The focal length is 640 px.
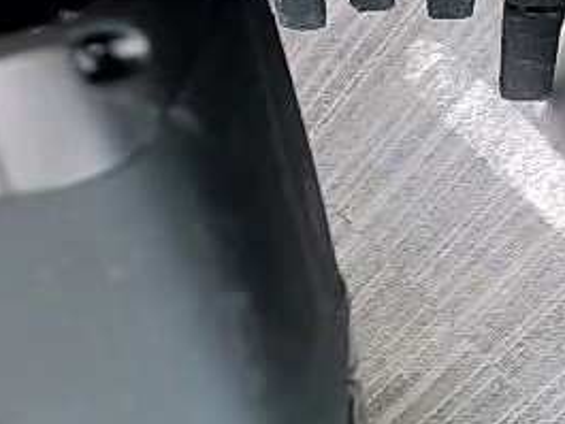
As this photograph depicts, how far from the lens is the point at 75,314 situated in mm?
56

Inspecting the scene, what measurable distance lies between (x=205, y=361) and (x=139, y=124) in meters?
0.022

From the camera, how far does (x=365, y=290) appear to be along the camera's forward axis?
0.701 meters

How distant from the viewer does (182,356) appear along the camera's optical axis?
0.059 m

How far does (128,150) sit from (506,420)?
2.284ft

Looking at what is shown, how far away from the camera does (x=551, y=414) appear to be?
0.640 m

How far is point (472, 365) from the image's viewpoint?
26.24 inches

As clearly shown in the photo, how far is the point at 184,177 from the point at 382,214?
2.062 ft

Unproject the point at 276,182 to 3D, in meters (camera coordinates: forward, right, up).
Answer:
(0.062, -0.001, 0.003)

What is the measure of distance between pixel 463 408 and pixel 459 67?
356mm

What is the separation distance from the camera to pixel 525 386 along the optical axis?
64.6 cm

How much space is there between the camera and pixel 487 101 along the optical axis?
0.592m

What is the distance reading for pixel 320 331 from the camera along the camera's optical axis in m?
0.070

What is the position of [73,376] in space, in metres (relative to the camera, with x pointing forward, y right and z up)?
(0.060, -0.017, -0.013)

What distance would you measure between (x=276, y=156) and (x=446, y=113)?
1.903 feet

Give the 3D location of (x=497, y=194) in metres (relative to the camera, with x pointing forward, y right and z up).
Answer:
(0.611, 0.210, 0.014)

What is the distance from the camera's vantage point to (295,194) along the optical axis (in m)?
0.066

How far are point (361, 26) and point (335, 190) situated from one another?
0.174 metres
